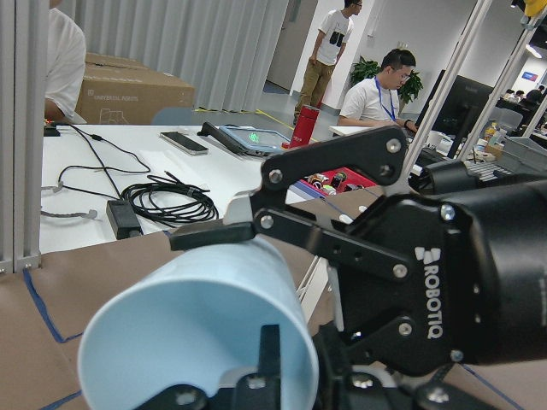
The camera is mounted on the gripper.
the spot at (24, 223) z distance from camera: 49.9 centimetres
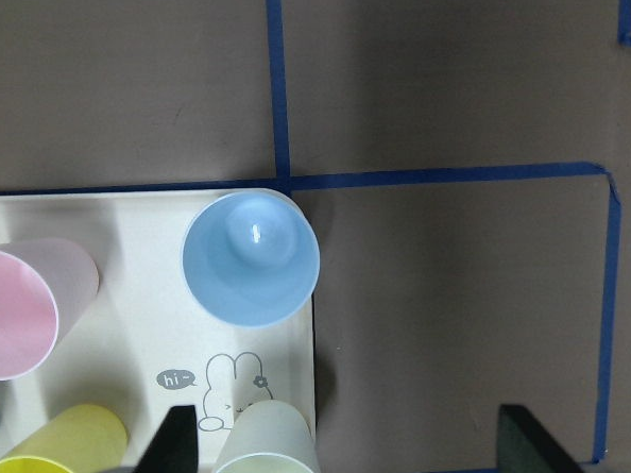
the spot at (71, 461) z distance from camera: 29.3 centimetres
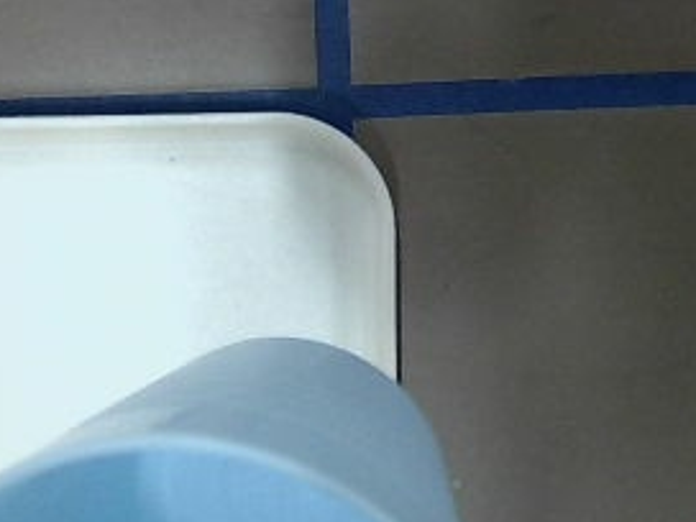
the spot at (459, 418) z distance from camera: 37.4 centimetres
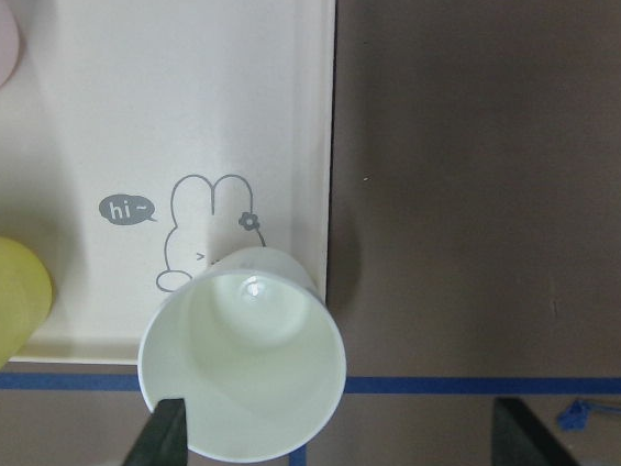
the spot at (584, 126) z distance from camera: 25.6 centimetres
